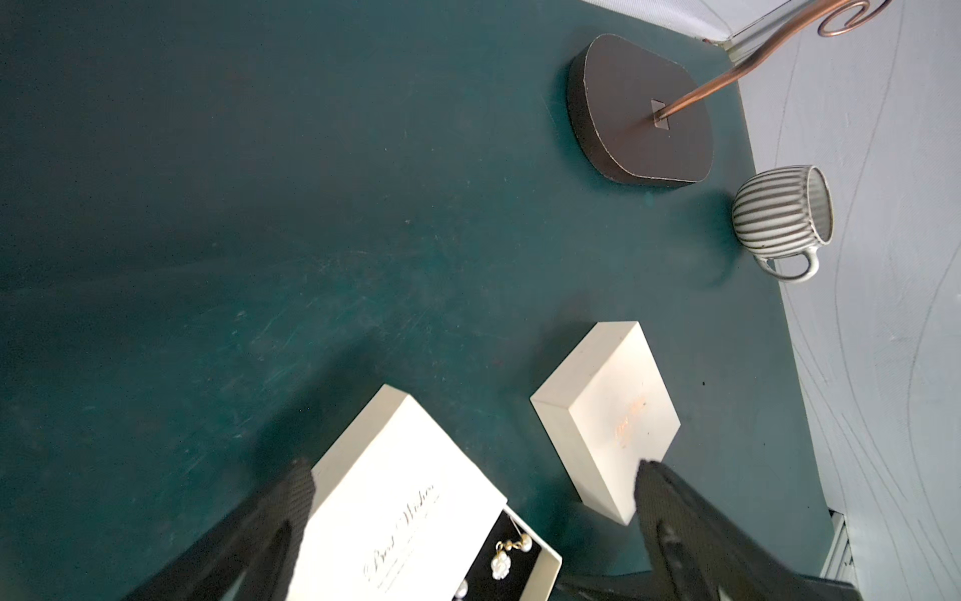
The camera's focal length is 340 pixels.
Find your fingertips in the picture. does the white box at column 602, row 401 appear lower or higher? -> higher
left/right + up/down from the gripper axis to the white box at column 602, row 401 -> right by 80 millimetres, down by 66 millimetres
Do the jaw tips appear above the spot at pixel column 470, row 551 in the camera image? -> yes
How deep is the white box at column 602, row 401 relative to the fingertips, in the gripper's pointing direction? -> 99 millimetres
